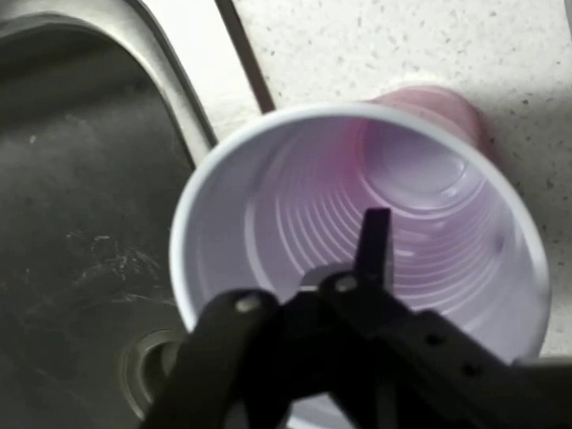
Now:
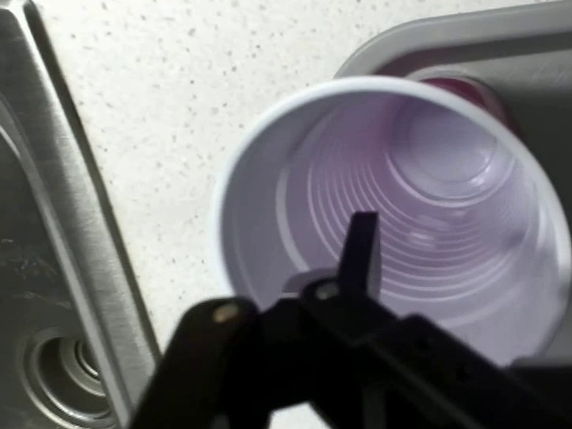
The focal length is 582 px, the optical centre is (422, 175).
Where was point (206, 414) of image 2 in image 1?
on the gripper
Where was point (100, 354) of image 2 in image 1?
hidden
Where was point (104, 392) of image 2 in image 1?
hidden
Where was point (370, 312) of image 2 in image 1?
on the gripper
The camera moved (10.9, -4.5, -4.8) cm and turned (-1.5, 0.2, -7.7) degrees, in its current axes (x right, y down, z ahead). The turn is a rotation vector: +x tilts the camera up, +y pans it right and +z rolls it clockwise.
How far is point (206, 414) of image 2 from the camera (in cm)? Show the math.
Match in image 1: it moves with the camera, so can't triangulate
Depth by eye ≈ 8.4 cm
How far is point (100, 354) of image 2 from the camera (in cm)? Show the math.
Match in image 1: hidden, so can't triangulate
Depth by eye ≈ 33.1 cm
